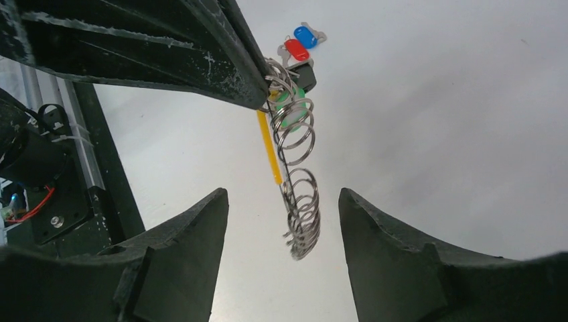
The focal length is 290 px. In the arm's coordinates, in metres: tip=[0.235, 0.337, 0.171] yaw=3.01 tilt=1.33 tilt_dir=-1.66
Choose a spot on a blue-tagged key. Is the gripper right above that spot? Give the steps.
Blue-tagged key: at (304, 36)
Where the gripper would land: (311, 245)
Gap right in the picture ≈ 0.002 m
Gap up in the picture ≈ 0.293 m
Picture right, in the arm's axes = (cos(yaw), sin(yaw)) = (cos(3.01), sin(3.01)) = (-0.991, 0.131)
Picture up, in the arm's axes = (-sin(yaw), cos(yaw)) = (-0.131, -0.991)
Move = gap right × picture right + gap up × picture up = 0.002 × (-0.991, 0.131) + 0.293 × (-0.131, -0.991) = (-0.040, -0.290) m
Target = tip + move = (0.235, 0.337) + (-0.040, -0.290) = (0.195, 0.047) m
Distance to move = √((-0.040)² + (-0.290)²) = 0.293 m
Lined up (within 0.02 m)? 0.293 ≥ 0.02, so no
